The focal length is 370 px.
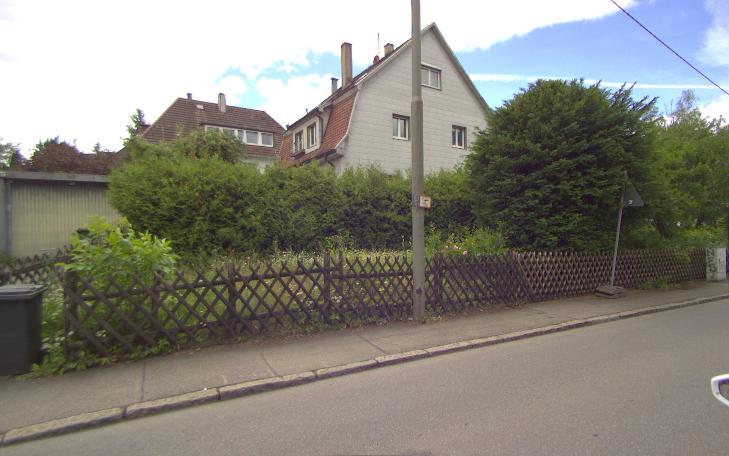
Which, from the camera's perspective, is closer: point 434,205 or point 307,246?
point 307,246

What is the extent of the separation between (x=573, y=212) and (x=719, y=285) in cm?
592

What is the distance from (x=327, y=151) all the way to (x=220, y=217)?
9011 millimetres

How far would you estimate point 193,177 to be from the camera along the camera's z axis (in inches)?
342

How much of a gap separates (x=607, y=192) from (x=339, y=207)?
22.6 ft

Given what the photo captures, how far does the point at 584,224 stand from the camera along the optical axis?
9491 millimetres

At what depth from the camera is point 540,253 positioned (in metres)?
8.43

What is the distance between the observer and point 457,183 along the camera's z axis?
41.8ft

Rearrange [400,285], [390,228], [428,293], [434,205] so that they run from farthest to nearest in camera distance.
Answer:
[434,205] → [390,228] → [428,293] → [400,285]

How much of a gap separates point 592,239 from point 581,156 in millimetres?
2194

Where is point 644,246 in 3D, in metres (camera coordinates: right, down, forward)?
(8.26, 0.46, 11.13)

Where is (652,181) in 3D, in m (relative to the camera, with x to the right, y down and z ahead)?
(7.22, -1.19, 9.46)

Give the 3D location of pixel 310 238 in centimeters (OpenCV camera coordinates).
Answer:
(-150, 19, 980)

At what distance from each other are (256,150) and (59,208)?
1988 centimetres

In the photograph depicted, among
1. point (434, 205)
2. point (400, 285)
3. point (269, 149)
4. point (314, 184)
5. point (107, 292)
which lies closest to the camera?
point (107, 292)

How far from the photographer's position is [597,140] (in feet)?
29.2

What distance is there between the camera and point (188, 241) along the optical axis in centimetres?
840

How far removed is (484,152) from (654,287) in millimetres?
6013

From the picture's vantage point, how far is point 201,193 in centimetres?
870

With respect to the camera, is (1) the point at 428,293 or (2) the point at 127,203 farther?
(2) the point at 127,203

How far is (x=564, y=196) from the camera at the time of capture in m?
9.20

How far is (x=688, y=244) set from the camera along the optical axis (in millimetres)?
13083

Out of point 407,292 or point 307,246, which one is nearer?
point 407,292
